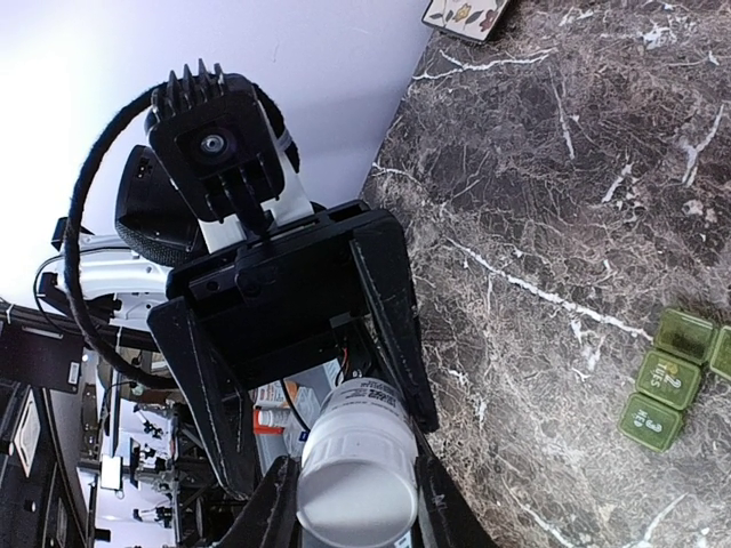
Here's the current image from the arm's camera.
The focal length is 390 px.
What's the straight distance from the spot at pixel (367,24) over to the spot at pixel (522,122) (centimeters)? about 36.1 cm
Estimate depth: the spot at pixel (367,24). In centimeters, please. about 56.0 cm
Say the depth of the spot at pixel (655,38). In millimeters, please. about 221 mm
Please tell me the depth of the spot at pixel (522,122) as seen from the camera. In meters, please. about 0.359 m
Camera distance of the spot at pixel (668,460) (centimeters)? about 18.0 cm
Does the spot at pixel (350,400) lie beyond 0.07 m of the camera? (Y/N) Y
